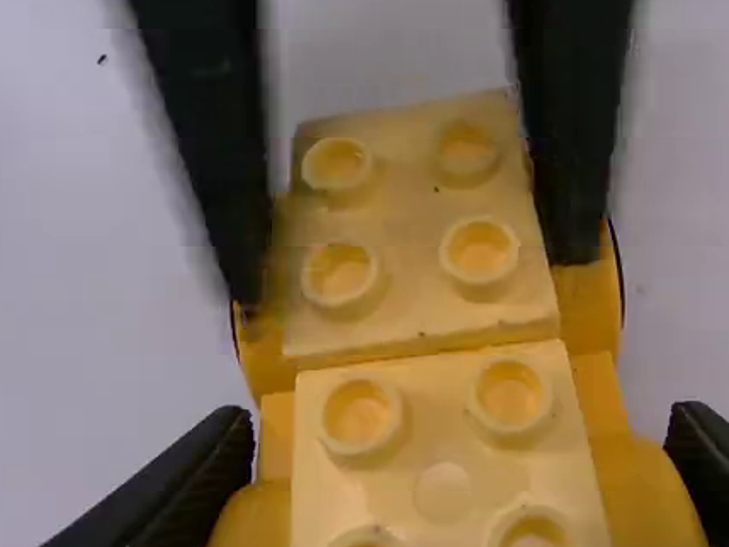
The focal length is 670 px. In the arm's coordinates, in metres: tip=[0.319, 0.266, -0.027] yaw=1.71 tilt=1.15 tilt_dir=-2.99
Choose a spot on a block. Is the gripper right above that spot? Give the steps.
Block: at (447, 479)
Spot straight below the gripper: (470, 444)
Gap right in the image ≈ -0.002 m
Gap up in the image ≈ -0.013 m
Image right, in the arm's axes = (cos(yaw), sin(yaw)) = (cos(1.71), sin(1.71)) = (-0.139, 0.990)
Image up, in the arm's axes = (-sin(yaw), cos(yaw)) = (-0.990, -0.139)
Move = gap right · image right + gap up · image up = -0.002 · (-0.139, 0.990) + (-0.013) · (-0.990, -0.139) = (0.013, 0.000) m
New position = tip + move = (0.319, 0.266) + (0.013, 0.000) = (0.332, 0.266) m
Length of the move = √(0.013² + 0.000²) = 0.013 m
Lined up (within 0.02 m)? 0.013 < 0.02, so yes
